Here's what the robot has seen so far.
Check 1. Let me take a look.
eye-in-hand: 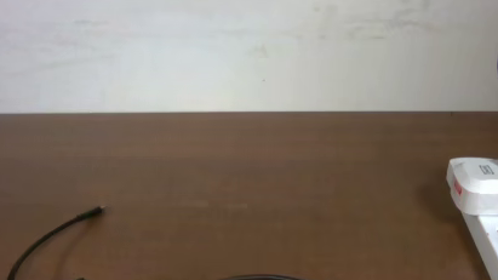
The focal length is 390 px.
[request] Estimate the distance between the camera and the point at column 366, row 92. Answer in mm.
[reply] 594 mm
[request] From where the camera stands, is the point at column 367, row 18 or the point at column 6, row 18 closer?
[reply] the point at column 367, row 18
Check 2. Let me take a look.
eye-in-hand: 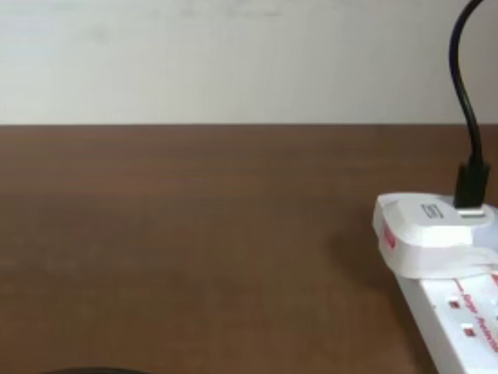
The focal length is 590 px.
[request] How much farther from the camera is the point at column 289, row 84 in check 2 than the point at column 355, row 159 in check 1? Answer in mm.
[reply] 136 mm
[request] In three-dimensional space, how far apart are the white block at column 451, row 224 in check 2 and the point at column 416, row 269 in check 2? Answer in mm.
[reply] 33 mm
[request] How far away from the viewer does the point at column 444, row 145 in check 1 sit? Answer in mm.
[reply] 496 mm
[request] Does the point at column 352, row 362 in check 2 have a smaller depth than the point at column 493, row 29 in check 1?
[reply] yes
